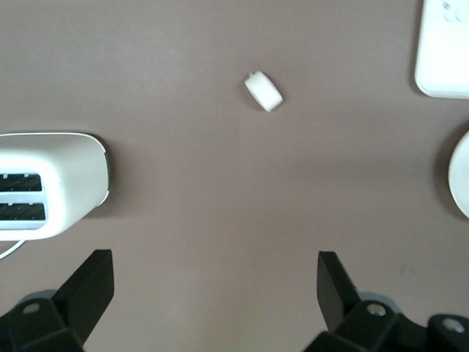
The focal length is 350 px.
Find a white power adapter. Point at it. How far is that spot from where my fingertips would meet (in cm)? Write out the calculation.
Where the fingertips would meet: pixel (215, 271), depth ≈ 16.4 cm
White power adapter: pixel (263, 90), depth ≈ 55.8 cm
Ahead = object depth - fingertip depth = 55.8 - 16.4 = 39.4 cm
Right of the fingertips ≈ 5.2 cm
Down from the fingertips ≈ -14.2 cm
Straight-line distance = sqrt(ahead^2 + right^2 + down^2) = sqrt(39.4^2 + 5.2^2 + (-14.2)^2) = 42.2 cm
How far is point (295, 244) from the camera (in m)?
0.638
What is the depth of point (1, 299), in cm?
67.6
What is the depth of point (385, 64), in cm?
57.9
